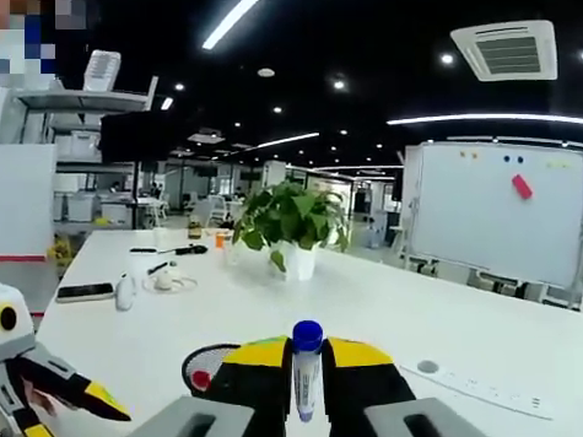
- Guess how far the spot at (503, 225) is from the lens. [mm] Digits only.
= 870
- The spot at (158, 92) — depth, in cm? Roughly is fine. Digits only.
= 368
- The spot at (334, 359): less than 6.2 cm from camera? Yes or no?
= No
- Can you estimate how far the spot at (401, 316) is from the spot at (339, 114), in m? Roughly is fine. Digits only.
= 4.30
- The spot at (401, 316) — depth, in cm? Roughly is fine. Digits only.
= 57
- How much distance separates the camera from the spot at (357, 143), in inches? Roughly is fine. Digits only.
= 201
